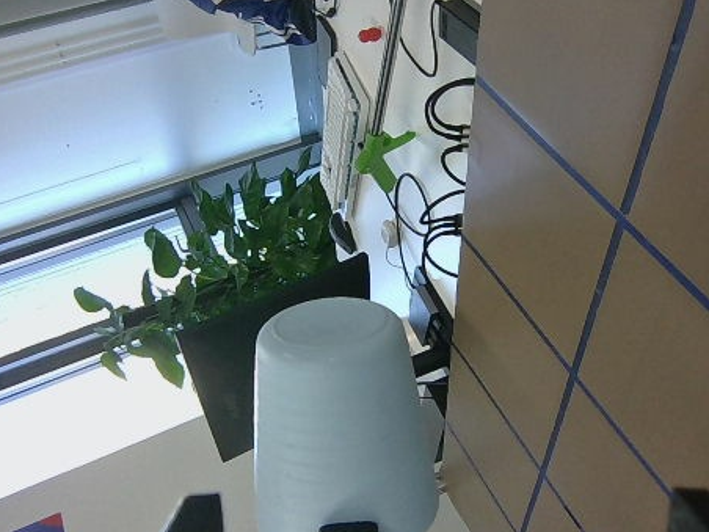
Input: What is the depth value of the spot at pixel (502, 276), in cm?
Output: Maybe 87.5 centimeters.
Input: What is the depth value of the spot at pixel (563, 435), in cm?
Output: Maybe 87.4 centimeters.
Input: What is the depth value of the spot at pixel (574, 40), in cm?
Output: Maybe 58.6 centimeters.
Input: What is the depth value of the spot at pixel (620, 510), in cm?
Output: Maybe 80.9 centimeters.
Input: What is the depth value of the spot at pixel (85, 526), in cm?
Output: Maybe 260.1 centimeters.
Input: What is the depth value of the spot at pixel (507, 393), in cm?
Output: Maybe 98.8 centimeters.
